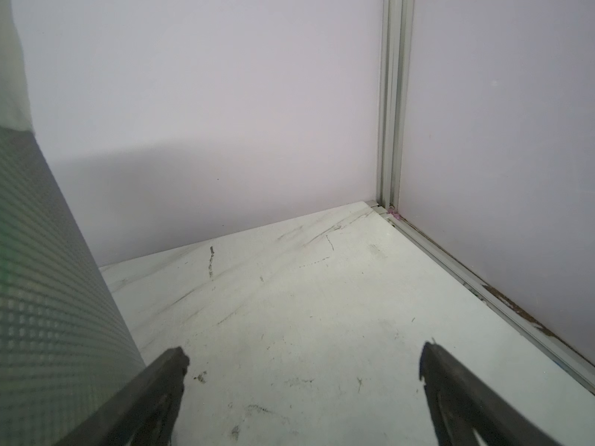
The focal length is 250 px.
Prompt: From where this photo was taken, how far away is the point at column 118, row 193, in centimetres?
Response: 38.7 cm.

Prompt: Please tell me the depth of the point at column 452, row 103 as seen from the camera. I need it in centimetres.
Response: 32.2 cm.

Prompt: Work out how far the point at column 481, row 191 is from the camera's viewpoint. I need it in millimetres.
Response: 313 mm.

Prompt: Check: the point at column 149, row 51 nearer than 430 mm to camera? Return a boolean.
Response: True

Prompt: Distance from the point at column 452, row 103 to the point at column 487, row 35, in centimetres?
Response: 7.4 cm.

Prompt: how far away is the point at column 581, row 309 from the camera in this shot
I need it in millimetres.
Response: 242 mm.

